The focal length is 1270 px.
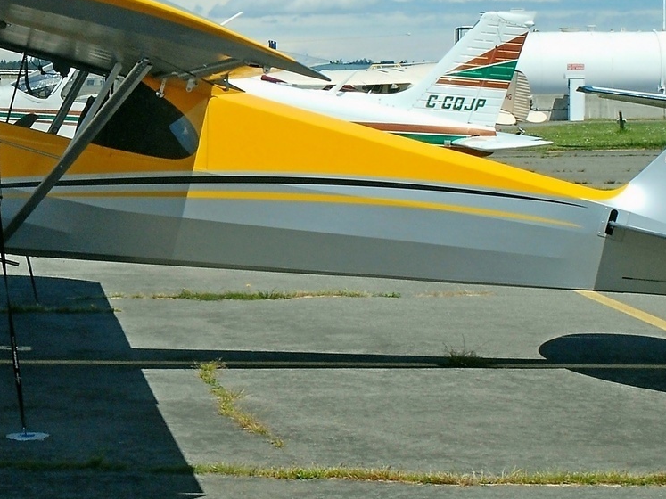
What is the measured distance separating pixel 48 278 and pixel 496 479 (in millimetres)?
6419

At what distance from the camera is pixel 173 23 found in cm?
598

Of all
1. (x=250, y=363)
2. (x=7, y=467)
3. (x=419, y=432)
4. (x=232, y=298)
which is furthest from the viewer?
(x=232, y=298)

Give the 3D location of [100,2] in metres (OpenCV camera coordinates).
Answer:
(-1.08, -1.15, 5.77)

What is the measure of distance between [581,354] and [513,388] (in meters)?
1.26

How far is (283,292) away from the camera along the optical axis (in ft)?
37.5

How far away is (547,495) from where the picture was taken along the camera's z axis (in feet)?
19.5

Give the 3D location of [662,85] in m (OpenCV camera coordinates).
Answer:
(17.67, -8.88, 69.48)

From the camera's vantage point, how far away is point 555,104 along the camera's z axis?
222ft

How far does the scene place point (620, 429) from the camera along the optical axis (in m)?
7.19

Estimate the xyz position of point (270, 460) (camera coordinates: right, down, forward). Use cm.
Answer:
(-31, 103, 625)

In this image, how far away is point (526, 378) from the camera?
836cm

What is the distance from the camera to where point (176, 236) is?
7.85 metres

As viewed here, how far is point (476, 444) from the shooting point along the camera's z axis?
22.2 feet

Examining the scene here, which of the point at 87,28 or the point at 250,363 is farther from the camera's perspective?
the point at 250,363

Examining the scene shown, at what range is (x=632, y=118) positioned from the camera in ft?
218

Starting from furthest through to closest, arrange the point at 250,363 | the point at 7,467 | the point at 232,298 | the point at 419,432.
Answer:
the point at 232,298
the point at 250,363
the point at 419,432
the point at 7,467

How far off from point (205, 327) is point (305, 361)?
4.31 ft

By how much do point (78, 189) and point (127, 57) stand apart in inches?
37.2

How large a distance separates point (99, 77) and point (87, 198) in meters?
0.80

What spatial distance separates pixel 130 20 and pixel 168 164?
1.89 metres

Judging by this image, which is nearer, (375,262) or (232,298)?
(375,262)
